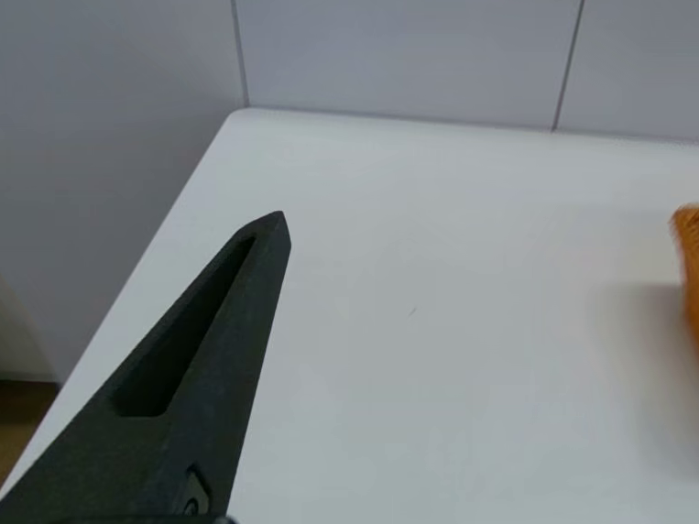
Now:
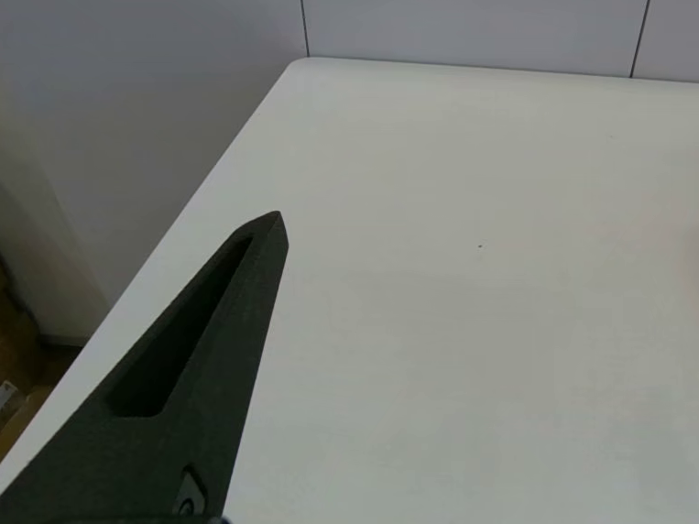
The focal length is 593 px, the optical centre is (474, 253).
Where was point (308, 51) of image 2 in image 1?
[247, 100]
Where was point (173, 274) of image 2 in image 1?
[121, 351]
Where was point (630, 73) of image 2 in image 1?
[553, 126]
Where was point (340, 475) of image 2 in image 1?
out of view
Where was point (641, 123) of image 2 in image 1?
[562, 178]
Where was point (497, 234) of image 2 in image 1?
[428, 300]
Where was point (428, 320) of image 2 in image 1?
[364, 389]
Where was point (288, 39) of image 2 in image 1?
[223, 88]
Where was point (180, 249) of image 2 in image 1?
[127, 324]
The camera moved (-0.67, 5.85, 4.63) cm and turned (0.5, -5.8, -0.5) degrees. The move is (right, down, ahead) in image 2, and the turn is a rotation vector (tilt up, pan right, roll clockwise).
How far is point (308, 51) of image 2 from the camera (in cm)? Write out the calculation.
Match in image 1: (247, 100)
Lens distortion: small
Corrected for the turn = (247, 100) rotated by (-0.5, 5.8, 0.5) degrees = (315, 109)
Parallax in y = 109 - 51 = 58 px
Pixels from centre = 109 - 253 = -144 px
Depth = (focal length * move down - pixels from centre * move ahead) / parallax = (593 * 5.85 - (-144) * 4.63) / 58 = (3469.05 - (-666.72)) / 58 = 4135.77 / 58 = 71.3 cm
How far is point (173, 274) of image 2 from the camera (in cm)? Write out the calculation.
Match in image 1: (121, 351)
Lens distortion: small
Corrected for the turn = (121, 351) rotated by (-0.5, 5.8, 0.5) degrees = (197, 348)
Parallax in y = 348 - 274 = 74 px
Pixels from centre = 348 - 253 = 95 px
Depth = (focal length * move down - pixels from centre * move ahead) / parallax = (593 * 5.85 - 95 * 4.63) / 74 = (3469.05 - 439.85) / 74 = 3029.2 / 74 = 40.9 cm
